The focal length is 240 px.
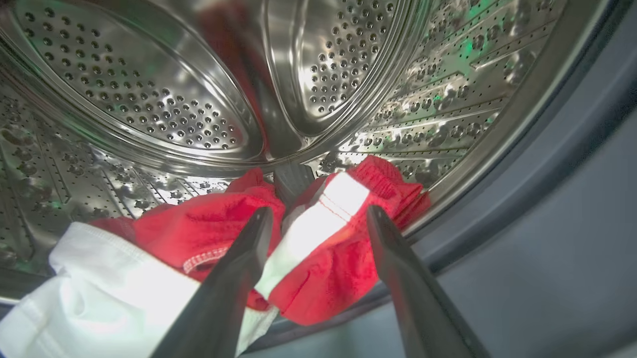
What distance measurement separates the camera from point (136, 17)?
0.905 ft

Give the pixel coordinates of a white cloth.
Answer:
(99, 283)

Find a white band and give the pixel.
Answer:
(310, 230)

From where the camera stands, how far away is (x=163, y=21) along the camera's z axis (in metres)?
0.284

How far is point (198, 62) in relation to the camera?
0.319 m

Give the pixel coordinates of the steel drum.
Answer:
[149,90]

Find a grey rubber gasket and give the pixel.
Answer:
(572, 148)

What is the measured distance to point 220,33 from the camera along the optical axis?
302 mm
